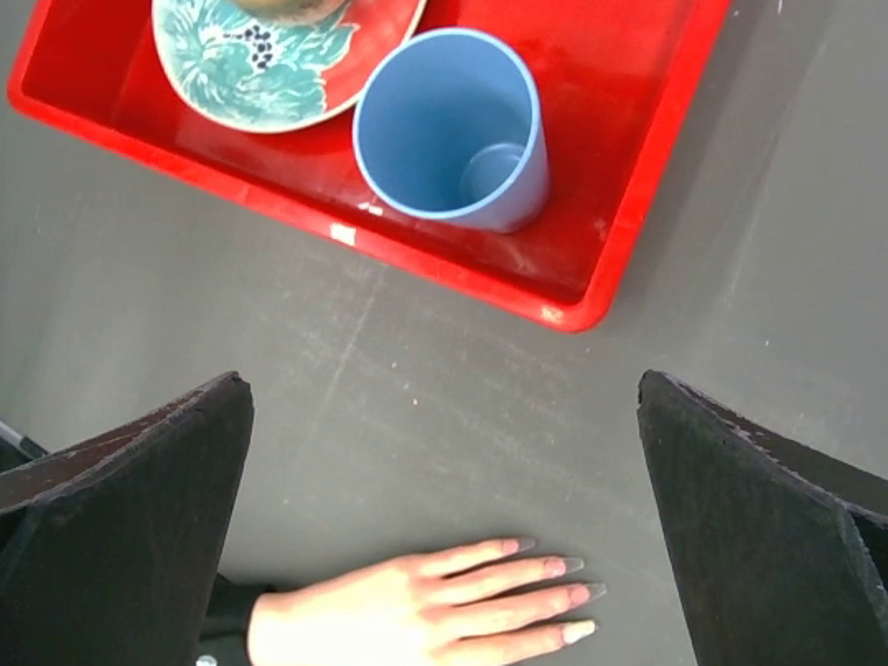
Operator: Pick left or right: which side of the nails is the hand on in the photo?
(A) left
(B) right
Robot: A
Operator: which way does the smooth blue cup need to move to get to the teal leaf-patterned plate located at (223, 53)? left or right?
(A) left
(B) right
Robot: A
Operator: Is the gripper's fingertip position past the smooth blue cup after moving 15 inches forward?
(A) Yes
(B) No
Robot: A
